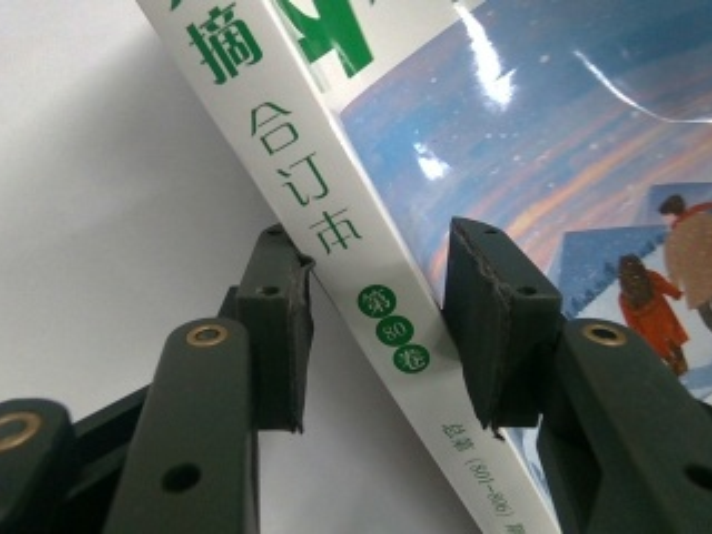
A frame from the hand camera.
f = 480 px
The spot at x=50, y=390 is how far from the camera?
116 mm.
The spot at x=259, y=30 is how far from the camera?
77 mm.
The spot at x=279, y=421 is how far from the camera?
82 mm.
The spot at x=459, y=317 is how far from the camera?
94 mm.
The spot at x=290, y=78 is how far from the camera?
80 mm.
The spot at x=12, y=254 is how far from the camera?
123 mm.
